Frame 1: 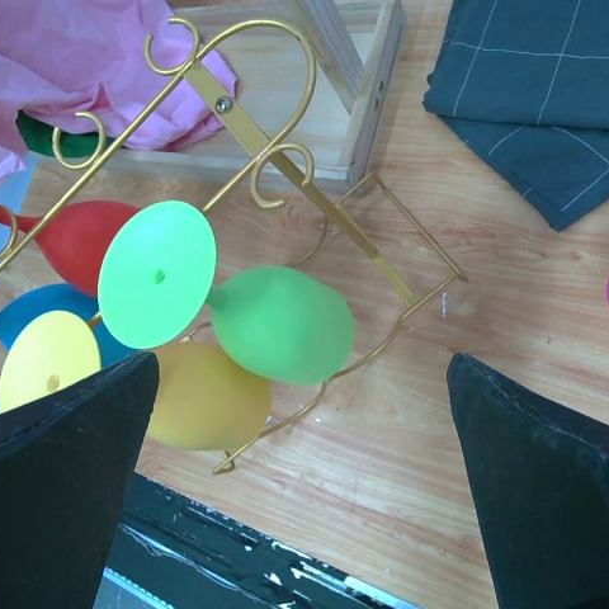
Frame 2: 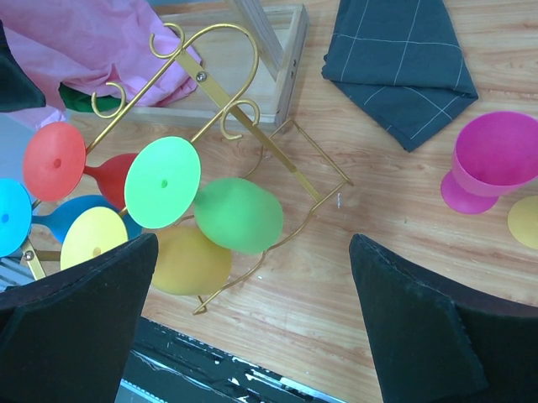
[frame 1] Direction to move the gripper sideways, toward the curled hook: left.
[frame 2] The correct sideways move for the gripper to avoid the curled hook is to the right.
